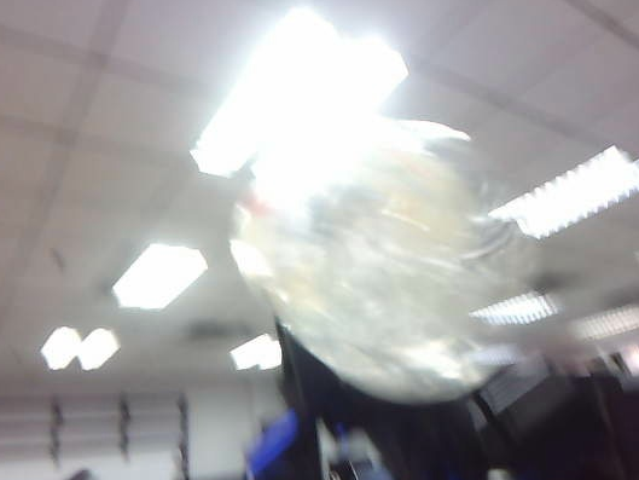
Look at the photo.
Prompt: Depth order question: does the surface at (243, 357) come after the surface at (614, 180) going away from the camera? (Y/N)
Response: Y

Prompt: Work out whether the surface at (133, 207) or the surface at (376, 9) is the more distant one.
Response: The surface at (133, 207), I'd say.

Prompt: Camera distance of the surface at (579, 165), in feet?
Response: The depth is 10.8 feet.

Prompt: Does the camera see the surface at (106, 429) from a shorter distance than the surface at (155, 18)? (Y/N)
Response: N

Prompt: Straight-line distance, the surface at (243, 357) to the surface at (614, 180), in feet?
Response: Straight line: 13.9 feet.

